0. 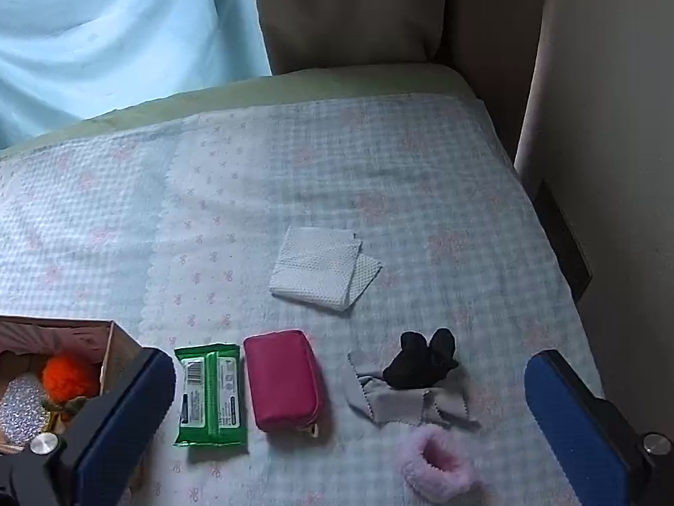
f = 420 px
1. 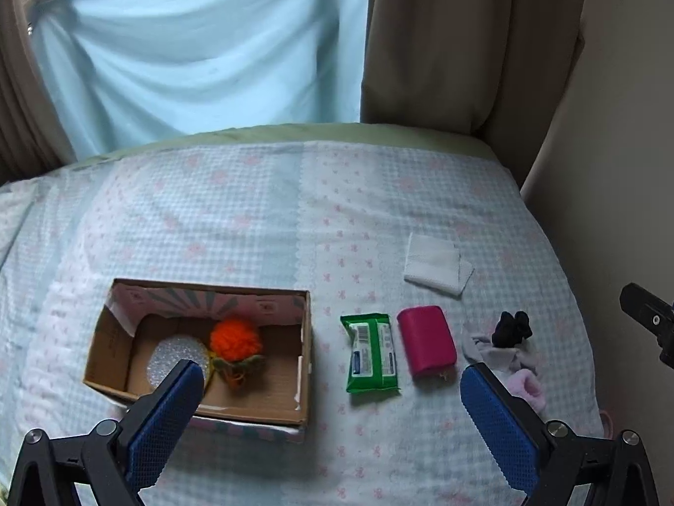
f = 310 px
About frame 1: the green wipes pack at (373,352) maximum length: 11.5 cm.
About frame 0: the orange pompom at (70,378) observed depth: 38.9 cm.
